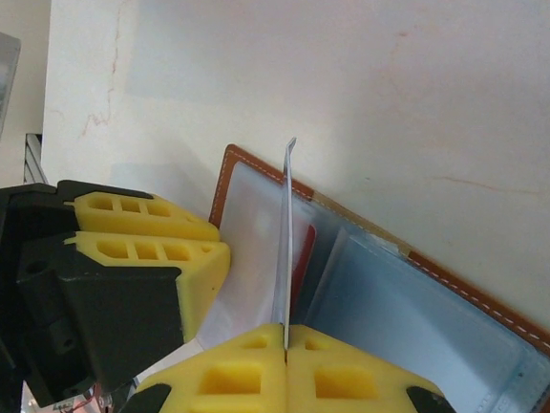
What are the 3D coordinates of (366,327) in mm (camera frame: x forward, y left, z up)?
(123, -30, -40)

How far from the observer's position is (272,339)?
8.2 centimetres

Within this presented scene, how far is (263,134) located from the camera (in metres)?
0.16

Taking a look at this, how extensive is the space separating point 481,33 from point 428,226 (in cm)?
5.3

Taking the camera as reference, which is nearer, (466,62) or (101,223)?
(466,62)

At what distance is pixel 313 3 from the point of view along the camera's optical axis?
0.14 metres

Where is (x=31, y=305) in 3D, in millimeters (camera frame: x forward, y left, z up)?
(116, 75, -30)

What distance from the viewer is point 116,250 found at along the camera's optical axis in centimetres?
13.7

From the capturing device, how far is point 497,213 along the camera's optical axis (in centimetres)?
9.6

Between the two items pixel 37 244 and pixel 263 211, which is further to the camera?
pixel 263 211

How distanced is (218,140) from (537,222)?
0.460ft

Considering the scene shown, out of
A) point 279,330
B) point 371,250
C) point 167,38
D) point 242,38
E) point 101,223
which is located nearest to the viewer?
point 279,330

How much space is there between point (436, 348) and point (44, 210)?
14.2 cm

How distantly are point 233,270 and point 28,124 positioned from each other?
0.50m

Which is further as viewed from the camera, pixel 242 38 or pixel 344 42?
pixel 242 38

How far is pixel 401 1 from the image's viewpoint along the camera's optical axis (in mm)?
112

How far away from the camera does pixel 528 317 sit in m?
0.09

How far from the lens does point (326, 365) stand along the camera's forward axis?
0.231ft

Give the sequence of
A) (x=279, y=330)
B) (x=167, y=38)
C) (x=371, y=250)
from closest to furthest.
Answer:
1. (x=279, y=330)
2. (x=371, y=250)
3. (x=167, y=38)

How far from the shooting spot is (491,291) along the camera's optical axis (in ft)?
0.32

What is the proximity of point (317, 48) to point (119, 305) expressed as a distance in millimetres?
114

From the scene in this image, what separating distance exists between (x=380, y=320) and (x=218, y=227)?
0.313ft

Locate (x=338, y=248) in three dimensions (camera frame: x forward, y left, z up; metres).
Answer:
(0.131, -0.022, -0.015)
